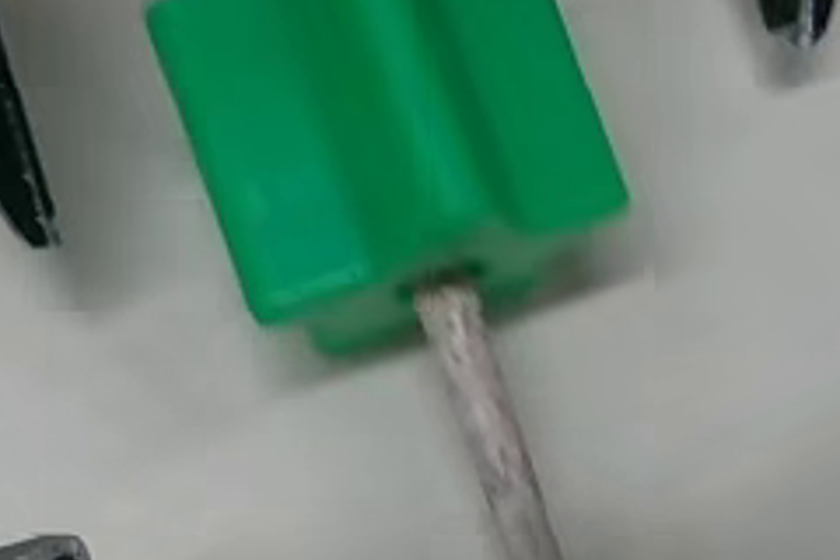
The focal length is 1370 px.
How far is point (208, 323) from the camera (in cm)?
12.7
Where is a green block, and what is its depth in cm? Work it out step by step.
Pixel: (379, 85)
Edge pixels: (206, 173), (569, 35)
Apparent span = sqrt((569 - 206)^2 + (173 - 35)^2) = 388 px
Physical span ≈ 3.3 cm
Distance = focal length * physical span / apparent span = 1370 * 3.3 / 388 = 11.7 cm
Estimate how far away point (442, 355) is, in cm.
12.3
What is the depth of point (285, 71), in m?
0.114
